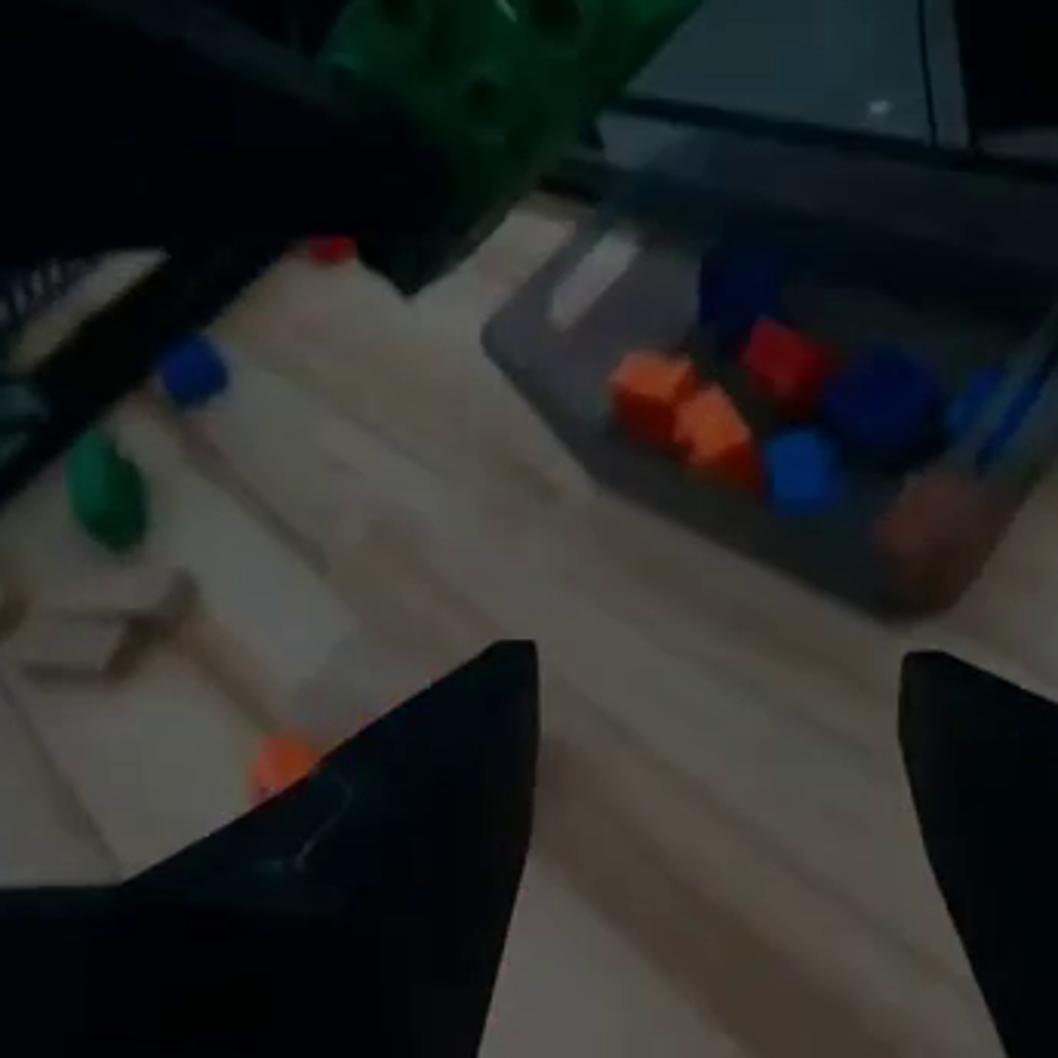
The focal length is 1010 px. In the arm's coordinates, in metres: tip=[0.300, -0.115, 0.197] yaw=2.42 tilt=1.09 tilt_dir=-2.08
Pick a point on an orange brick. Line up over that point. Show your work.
Orange brick: pixel (650, 382)
Going straight down, the gripper lands at: (976, 1053)
Gap right in the image ≈ -0.073 m
Gap up in the image ≈ 0.241 m
Image right, in the arm's axes = (cos(yaw), sin(yaw)) = (cos(2.42), sin(2.42)) = (-0.751, 0.661)
Image up, in the arm's axes = (-sin(yaw), cos(yaw)) = (-0.661, -0.751)
Move = gap right × image right + gap up × image up = -0.073 × (-0.751, 0.661) + 0.241 × (-0.661, -0.751) = (-0.104, -0.229) m
Target = tip + move = (0.300, -0.115) + (-0.104, -0.229) = (0.196, -0.344) m
Distance to move = √((-0.104)² + (-0.229)²) = 0.252 m
Lined up to begin with (within 0.02 m)? 0.252 ≥ 0.02, so no
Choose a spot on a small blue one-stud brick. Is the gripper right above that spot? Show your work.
Small blue one-stud brick: pixel (801, 456)
Going straight down, the gripper lands at: (976, 1053)
Gap right in the image ≈ -0.017 m
Gap up in the image ≈ 0.183 m
Image right, in the arm's axes = (cos(yaw), sin(yaw)) = (cos(2.42), sin(2.42)) = (-0.751, 0.661)
Image up, in the arm's axes = (-sin(yaw), cos(yaw)) = (-0.661, -0.751)
Move = gap right × image right + gap up × image up = -0.017 × (-0.751, 0.661) + 0.183 × (-0.661, -0.751) = (-0.108, -0.149) m
Target = tip + move = (0.300, -0.115) + (-0.108, -0.149) = (0.192, -0.264) m
Distance to move = √((-0.108)² + (-0.149)²) = 0.184 m
Lined up (within 0.02 m)? 0.184 ≥ 0.02, so no
